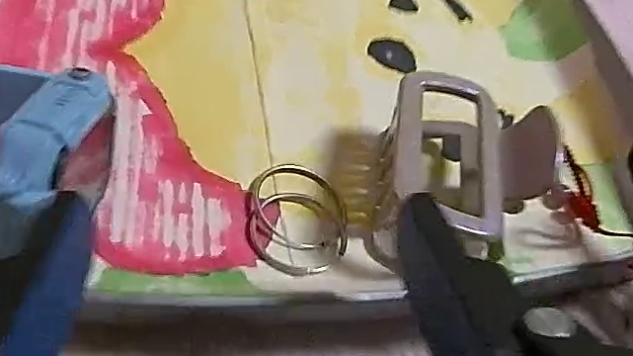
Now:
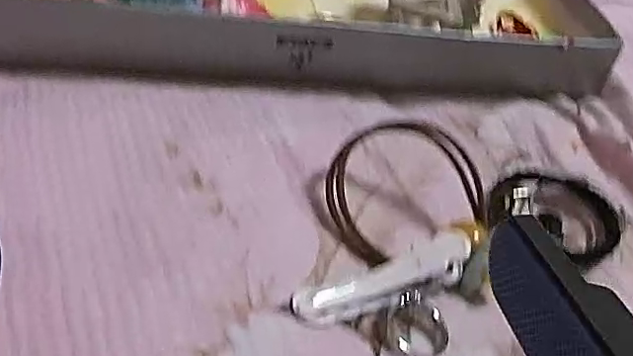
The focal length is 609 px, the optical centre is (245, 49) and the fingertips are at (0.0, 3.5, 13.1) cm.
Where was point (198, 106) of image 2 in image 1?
out of view
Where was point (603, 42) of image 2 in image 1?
out of view
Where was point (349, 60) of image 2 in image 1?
[308, 315]
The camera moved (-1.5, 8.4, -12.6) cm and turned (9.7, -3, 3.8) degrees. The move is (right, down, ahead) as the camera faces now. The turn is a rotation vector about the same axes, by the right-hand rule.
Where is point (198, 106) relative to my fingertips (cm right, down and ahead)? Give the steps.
In image 1: out of view, so can't triangulate
Estimated depth ~ 22.8 cm
Right of the camera = (x - centre x) * depth / focal length = (198 - 245) * 22.8 / 609 = -1.8 cm
Down from the camera = (y - centre y) * depth / focal length = (106 - 49) * 22.8 / 609 = 2.1 cm
From the fingertips = (right, down, depth) - fingertips = (-1.8, 2.1, 22.8) - (0.0, 3.5, 13.1) = (-1.8, -1.4, 9.7) cm
Between the fingers? no
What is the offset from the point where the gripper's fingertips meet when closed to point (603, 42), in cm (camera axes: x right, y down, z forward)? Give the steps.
In image 1: out of view, so can't triangulate
Estimated depth ~ 27.2 cm
Right of the camera ~ 18.3 cm
Down from the camera ~ -0.4 cm
From the fingertips = (right, down, depth) - fingertips = (18.3, -0.4, 27.2) - (0.0, 3.5, 13.1) = (18.3, -3.9, 14.1) cm
Between the fingers? no
